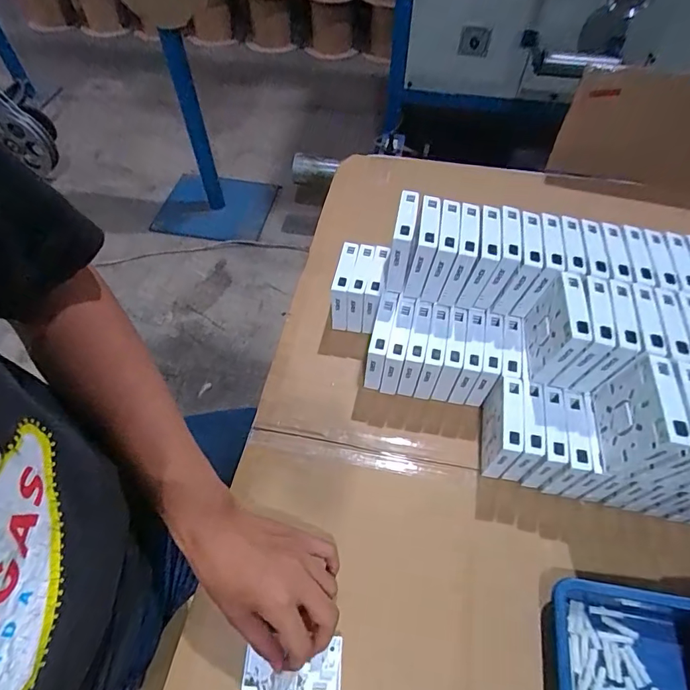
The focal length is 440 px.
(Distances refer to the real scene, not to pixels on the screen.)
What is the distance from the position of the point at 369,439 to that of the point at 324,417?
61mm

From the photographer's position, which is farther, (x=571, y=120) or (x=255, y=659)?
(x=571, y=120)

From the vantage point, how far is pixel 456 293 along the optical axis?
0.525 m

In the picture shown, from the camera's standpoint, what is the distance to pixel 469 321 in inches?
21.35

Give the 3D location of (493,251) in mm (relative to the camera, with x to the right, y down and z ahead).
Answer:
(159, -99, 475)

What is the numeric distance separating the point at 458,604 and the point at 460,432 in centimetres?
18.3

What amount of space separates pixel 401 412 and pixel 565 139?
2.141ft

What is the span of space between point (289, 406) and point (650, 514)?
425mm

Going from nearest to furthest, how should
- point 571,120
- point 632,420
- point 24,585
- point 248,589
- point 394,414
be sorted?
point 24,585
point 248,589
point 632,420
point 394,414
point 571,120

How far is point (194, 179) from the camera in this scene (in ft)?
6.283

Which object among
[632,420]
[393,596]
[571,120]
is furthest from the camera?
[571,120]

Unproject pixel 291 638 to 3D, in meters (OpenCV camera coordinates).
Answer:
(-0.044, 0.237, 0.360)

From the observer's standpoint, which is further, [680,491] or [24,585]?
[680,491]

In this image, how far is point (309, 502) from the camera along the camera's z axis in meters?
0.504

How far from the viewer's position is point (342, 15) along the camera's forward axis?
2224 mm

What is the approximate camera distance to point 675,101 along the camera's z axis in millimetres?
719

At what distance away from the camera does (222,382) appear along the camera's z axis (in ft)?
4.642

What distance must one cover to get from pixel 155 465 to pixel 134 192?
75.10 inches

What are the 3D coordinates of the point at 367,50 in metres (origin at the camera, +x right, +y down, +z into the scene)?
(0.128, -1.652, 2.498)

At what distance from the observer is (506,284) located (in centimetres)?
49.8

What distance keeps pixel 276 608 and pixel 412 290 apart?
35.7cm

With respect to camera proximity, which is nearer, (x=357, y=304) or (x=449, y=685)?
(x=449, y=685)

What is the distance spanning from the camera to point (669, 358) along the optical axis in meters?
0.402
